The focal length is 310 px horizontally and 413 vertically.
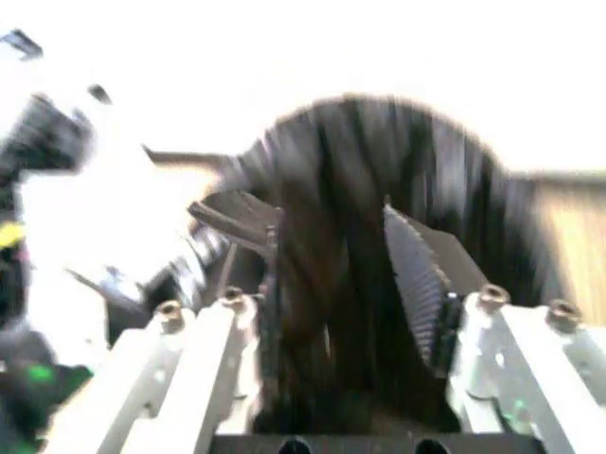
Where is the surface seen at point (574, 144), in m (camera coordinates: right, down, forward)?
(0.419, -0.096, 0.464)

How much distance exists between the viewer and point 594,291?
0.480m

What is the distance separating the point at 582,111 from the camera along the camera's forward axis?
426 mm

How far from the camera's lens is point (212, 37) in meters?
0.526

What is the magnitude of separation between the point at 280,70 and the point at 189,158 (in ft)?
1.264

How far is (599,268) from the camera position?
0.495 metres

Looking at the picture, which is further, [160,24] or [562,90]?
[160,24]

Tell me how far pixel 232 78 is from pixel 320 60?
0.179 m

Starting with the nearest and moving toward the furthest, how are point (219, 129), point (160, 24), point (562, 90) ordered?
point (562, 90), point (160, 24), point (219, 129)

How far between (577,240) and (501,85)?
263 millimetres

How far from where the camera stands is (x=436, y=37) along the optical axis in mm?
419

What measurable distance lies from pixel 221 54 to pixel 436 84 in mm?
364

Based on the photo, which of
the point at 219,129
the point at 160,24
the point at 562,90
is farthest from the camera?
the point at 219,129

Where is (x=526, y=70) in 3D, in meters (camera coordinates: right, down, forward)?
(0.307, -0.160, 0.412)

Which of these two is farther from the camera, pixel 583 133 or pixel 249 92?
pixel 249 92

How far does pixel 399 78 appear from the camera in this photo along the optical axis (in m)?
0.479

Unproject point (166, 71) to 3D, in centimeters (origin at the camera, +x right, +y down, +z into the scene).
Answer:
(-27.0, -23.6, 61.4)

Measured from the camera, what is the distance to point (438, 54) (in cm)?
43.3

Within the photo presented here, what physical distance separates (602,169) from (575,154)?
0.050 meters

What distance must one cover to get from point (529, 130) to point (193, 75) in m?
0.590

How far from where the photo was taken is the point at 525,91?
16.97 inches

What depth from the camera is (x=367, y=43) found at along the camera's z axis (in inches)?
17.90

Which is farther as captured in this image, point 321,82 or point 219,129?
point 219,129
